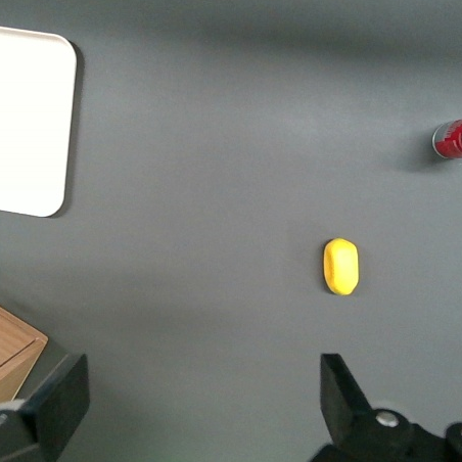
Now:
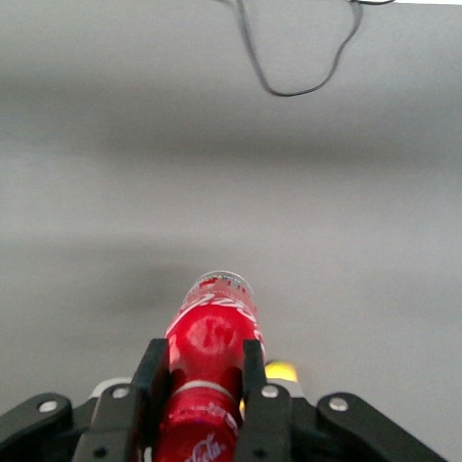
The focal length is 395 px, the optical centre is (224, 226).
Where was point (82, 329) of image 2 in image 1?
[165, 202]
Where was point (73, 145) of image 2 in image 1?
[172, 31]
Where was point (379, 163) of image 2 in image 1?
[447, 61]
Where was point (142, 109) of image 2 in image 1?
[237, 1]
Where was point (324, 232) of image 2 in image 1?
[392, 123]
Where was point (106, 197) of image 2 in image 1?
[198, 80]
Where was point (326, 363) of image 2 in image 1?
[384, 245]
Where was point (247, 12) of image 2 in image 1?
out of view
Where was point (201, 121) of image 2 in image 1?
[290, 14]
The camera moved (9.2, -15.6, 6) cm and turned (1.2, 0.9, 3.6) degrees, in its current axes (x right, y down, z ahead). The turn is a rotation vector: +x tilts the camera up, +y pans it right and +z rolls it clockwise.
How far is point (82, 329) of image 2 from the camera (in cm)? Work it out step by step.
Match in image 1: (165, 202)
Lens distortion: small
Corrected for the turn = (165, 202) rotated by (-1.2, -0.9, -3.6) degrees = (158, 214)
Disparity in y = 214 - 329 = -115 px
Pixels from centre = 214 - 226 = -12 px
Depth = (focal length · move down - pixels from centre · move ahead) / disparity = (395 · (-15.6) - (-12) · 6) / (-115) = (-6162 - (-72)) / (-115) = -6090 / (-115) = 53.0 cm
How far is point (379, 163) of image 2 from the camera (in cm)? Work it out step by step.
Match in image 1: (447, 61)
Lens distortion: small
Corrected for the turn = (447, 61) rotated by (-1.2, -0.9, -3.6) degrees = (427, 59)
Disparity in y = 59 - 163 = -104 px
Pixels from centre = 59 - 226 = -167 px
Depth = (focal length · move down - pixels from centre · move ahead) / disparity = (395 · (-15.6) - (-167) · 6) / (-104) = (-6162 - (-1002)) / (-104) = -5160 / (-104) = 49.6 cm
